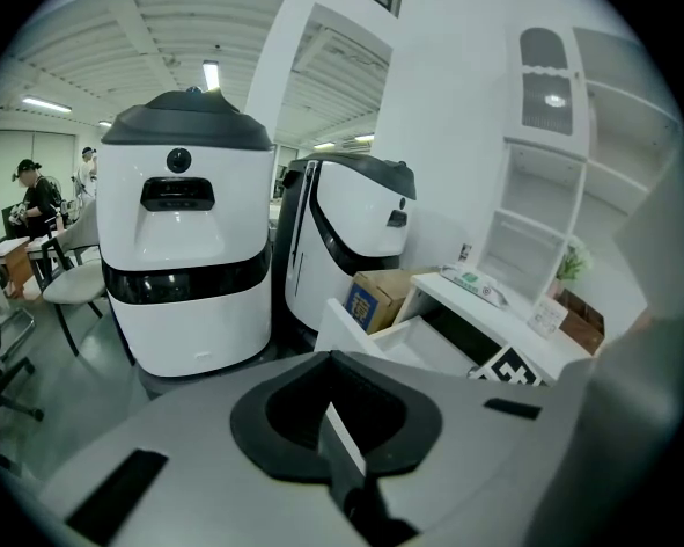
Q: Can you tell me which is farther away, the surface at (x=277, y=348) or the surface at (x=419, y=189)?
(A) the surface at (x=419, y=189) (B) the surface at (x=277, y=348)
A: A
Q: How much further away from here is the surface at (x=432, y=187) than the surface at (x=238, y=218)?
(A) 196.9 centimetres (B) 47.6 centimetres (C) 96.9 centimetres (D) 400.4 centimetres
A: B
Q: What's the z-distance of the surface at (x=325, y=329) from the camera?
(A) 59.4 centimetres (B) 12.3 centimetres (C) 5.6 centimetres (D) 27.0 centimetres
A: D
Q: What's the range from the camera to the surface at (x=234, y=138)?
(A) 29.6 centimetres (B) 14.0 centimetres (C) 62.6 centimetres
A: A
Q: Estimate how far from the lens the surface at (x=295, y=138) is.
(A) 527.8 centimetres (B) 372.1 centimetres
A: B
